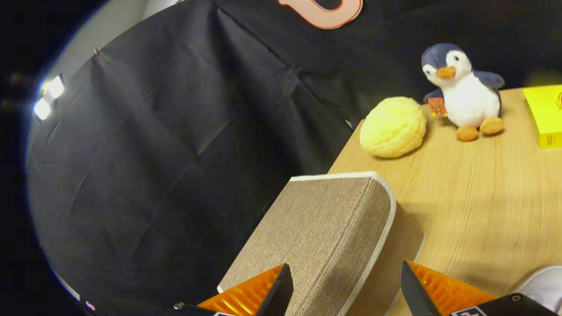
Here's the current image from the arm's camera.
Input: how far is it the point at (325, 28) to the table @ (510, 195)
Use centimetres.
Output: About 85.4cm
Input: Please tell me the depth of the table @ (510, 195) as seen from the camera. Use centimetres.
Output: About 19.5cm
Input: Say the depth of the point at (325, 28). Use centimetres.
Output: About 71.2cm
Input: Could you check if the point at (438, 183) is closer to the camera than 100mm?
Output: No
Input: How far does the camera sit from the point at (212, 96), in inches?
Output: About 37.1in
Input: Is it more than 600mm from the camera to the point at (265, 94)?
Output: Yes
